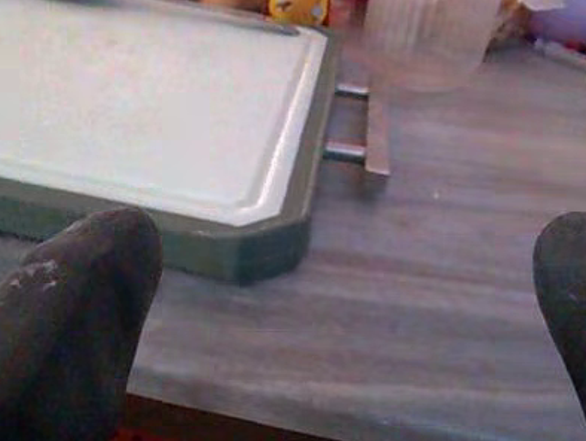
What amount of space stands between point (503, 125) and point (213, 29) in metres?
0.196

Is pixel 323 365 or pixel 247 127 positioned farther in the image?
pixel 247 127

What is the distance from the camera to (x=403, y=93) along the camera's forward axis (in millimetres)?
378

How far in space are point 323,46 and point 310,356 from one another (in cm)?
27.4

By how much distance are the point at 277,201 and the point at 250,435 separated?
0.083 meters

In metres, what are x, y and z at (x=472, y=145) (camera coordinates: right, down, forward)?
(0.101, -0.042, 0.334)

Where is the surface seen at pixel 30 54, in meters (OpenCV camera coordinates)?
(-0.132, -0.084, 0.303)

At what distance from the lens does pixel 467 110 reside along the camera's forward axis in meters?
0.378

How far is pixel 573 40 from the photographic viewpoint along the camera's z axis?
581 mm

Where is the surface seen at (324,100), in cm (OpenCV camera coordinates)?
(1.8, -6.4, 32.1)

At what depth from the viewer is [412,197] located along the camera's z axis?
0.269m

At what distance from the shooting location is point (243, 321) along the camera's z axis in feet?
0.629

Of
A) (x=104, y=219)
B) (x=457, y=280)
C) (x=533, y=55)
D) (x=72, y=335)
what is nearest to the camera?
(x=72, y=335)

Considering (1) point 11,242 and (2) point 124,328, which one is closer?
(2) point 124,328

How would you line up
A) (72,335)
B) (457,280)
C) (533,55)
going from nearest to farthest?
1. (72,335)
2. (457,280)
3. (533,55)

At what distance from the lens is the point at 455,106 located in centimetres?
37.8

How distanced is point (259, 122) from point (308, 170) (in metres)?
0.048

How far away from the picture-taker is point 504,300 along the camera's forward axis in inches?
8.65

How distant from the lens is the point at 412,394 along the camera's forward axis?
0.593ft

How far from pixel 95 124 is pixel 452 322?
16.1 cm

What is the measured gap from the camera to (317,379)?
0.178m

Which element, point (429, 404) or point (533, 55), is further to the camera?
point (533, 55)
